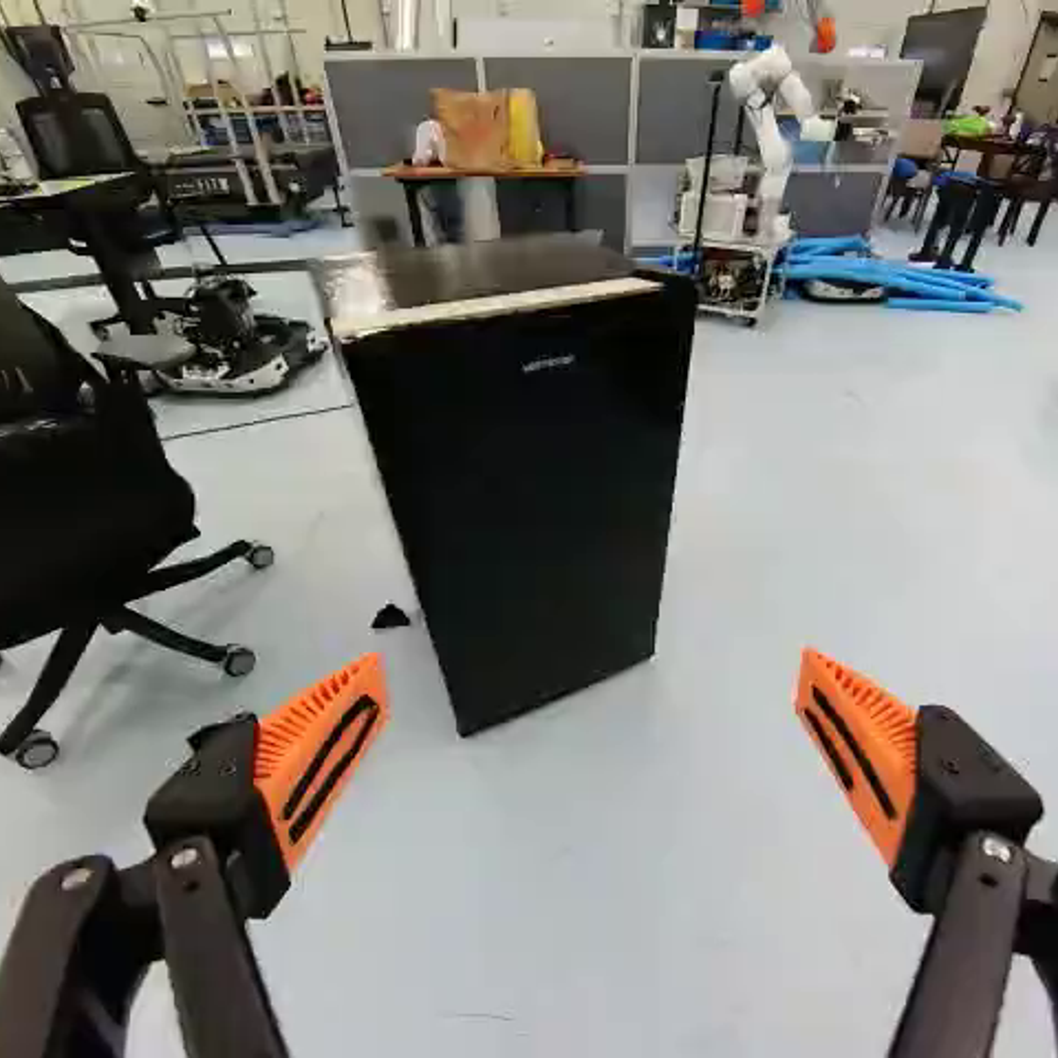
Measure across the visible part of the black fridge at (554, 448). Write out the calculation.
Physical size ≈ 44.7 cm
Endpoints: (389, 501), (681, 409)
Apparent size = sqrt((681 - 389)^2 + (501 - 409)^2) = 306 px
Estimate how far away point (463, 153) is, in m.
2.422
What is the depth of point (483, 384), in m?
0.638
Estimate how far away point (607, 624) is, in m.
1.051
